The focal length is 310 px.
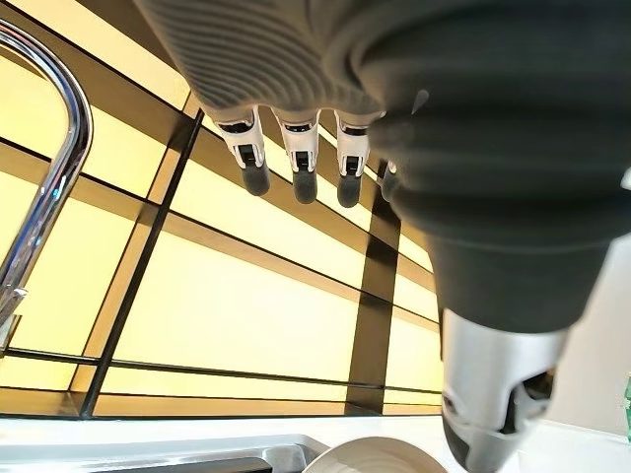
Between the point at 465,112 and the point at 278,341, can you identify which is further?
the point at 278,341

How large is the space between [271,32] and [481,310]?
0.248 ft

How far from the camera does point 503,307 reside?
0.067m

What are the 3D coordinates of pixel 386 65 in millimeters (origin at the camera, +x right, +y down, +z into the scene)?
(12, -34, 56)

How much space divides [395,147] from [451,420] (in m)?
0.076

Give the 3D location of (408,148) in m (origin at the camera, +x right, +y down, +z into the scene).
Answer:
(0.017, -0.021, 0.061)

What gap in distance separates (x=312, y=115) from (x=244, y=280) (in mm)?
697

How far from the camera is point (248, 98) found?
87 mm

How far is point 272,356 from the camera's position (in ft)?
2.763

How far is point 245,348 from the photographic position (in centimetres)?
78.4

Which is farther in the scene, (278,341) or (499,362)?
(278,341)

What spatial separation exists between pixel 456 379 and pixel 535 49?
0.072 m

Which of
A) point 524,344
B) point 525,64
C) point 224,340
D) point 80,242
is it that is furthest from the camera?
point 224,340

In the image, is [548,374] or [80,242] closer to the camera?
[548,374]

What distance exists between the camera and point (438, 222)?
0.211 feet

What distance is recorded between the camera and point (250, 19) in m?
0.064

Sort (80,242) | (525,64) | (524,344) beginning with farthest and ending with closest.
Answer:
(80,242)
(524,344)
(525,64)

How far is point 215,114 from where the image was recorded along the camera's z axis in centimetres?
10.1

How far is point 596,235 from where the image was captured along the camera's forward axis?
5.4 cm

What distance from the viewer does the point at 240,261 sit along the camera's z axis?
0.782m

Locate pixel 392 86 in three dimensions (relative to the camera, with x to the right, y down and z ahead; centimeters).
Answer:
(1.3, -3.2, 5.8)

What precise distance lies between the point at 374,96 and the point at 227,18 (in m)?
0.035
